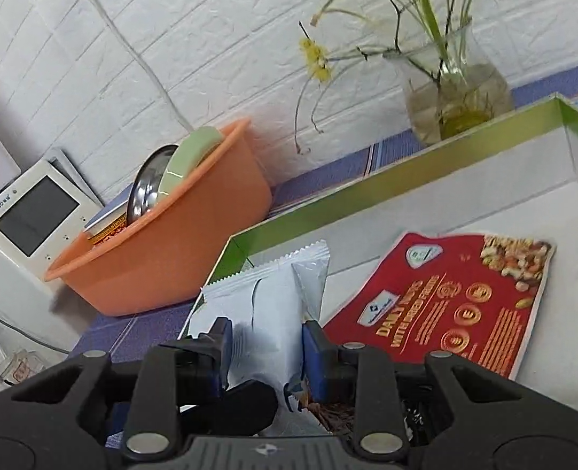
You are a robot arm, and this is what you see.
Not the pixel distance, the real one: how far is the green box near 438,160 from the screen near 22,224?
26.9 in
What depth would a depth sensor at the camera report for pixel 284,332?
5.2 in
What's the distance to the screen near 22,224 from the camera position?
23.8 in
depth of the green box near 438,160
10.0 in
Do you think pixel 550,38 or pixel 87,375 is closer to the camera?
pixel 87,375
